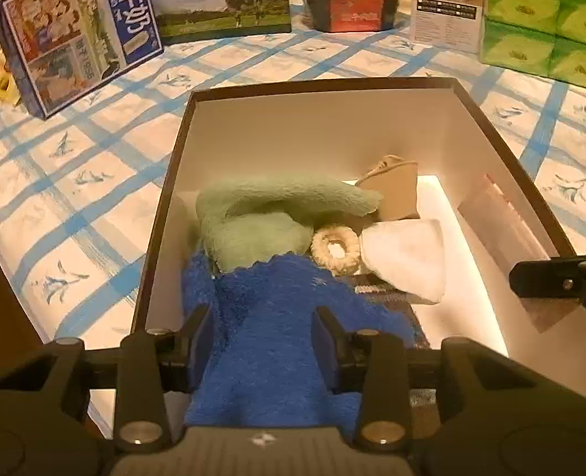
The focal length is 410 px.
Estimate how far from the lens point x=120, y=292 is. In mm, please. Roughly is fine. 347
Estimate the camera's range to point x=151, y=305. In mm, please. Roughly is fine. 210
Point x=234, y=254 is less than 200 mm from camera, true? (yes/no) no
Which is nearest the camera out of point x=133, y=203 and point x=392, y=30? point x=133, y=203
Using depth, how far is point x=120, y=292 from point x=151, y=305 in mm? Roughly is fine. 159
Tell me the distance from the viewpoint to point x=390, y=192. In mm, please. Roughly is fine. 384
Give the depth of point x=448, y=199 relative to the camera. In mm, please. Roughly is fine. 402
